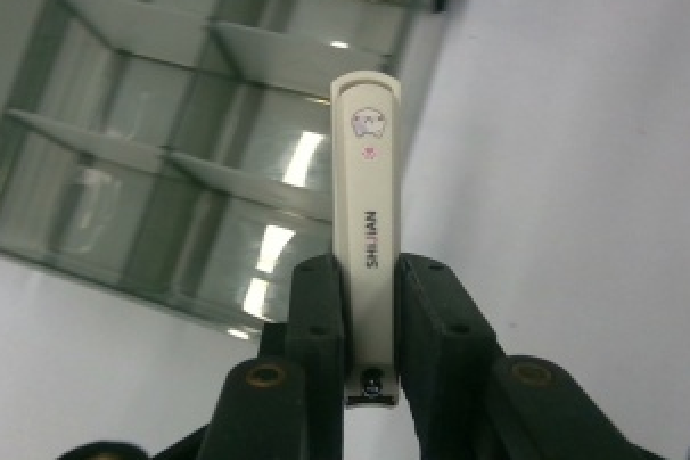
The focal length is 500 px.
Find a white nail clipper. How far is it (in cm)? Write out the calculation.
Position in the image: (365, 92)
Edges: (365, 71), (365, 404)
Size in the image = 404 - 71 = 333 px
Physical size: about 6.3 cm
Distance from the camera = focal length * physical size / size in the image = 500 * 6.3 / 333 = 9.5 cm
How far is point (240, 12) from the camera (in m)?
0.199
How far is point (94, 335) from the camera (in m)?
0.207
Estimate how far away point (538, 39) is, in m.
0.196
